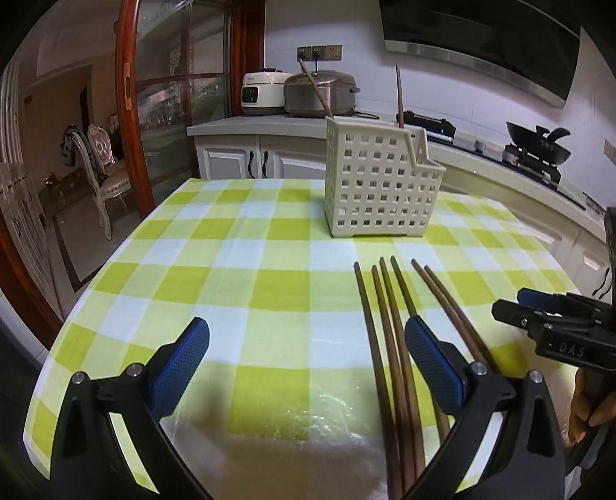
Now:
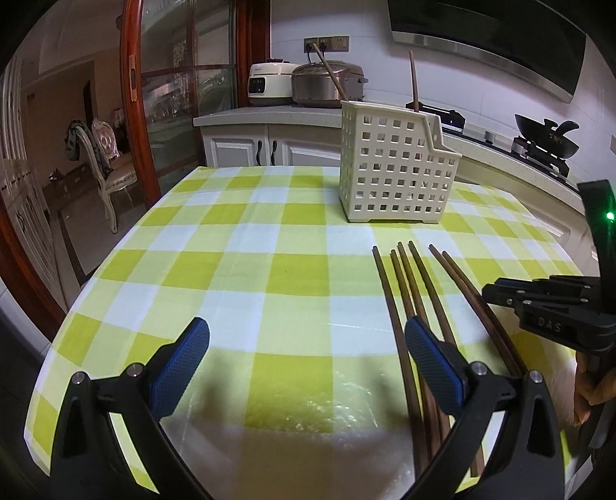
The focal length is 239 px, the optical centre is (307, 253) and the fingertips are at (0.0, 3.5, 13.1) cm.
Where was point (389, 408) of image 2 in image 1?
[362, 420]
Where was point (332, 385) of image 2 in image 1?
[309, 396]
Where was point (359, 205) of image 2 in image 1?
[342, 221]
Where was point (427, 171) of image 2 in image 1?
[410, 186]
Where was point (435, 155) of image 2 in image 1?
[418, 171]
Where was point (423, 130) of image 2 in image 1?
[406, 146]
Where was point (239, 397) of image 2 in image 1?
[223, 405]
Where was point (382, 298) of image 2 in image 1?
[361, 314]
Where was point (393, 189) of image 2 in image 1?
[376, 204]
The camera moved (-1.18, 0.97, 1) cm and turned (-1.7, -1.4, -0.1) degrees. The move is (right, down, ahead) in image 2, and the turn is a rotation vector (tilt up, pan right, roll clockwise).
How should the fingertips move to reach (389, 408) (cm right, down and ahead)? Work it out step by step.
Same point in image 1: (362, 420)
Lens distortion: too large to triangulate
Estimated depth ≈ 12.6 cm
Right of the camera ≈ 5.4 cm
Down from the camera ≈ 10.3 cm
From the fingertips = (right, down, depth) − fingertips = (5.4, 10.3, 12.6) − (0.0, 3.5, 13.1) = (5.4, 6.8, -0.5) cm
Between the fingers? no
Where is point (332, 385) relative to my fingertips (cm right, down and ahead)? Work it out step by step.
Same point in image 1: (309, 396)
Lens distortion: too large to triangulate
Estimated depth ≈ 14.3 cm
Right of the camera ≈ 1.7 cm
Down from the camera ≈ 8.9 cm
From the fingertips = (right, down, depth) − fingertips = (1.7, 8.9, 14.3) − (0.0, 3.5, 13.1) = (1.7, 5.4, 1.2) cm
Between the fingers? no
